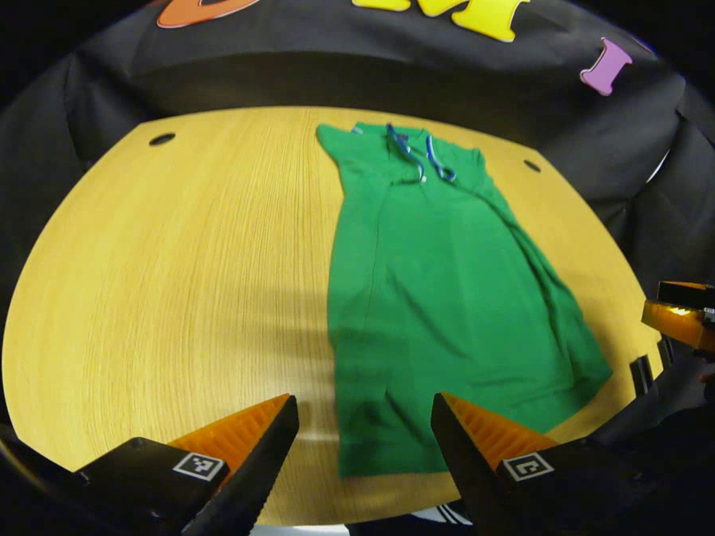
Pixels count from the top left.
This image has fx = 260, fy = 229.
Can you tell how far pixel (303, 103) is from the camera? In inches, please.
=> Approximately 16.4in.
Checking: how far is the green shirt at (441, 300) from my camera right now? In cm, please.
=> Around 23.4cm.
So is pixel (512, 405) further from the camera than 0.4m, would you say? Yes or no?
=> no
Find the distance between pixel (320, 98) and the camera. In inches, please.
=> The depth is 16.2in.
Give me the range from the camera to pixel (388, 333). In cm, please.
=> Approximately 21.0cm.
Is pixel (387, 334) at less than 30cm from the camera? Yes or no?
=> yes
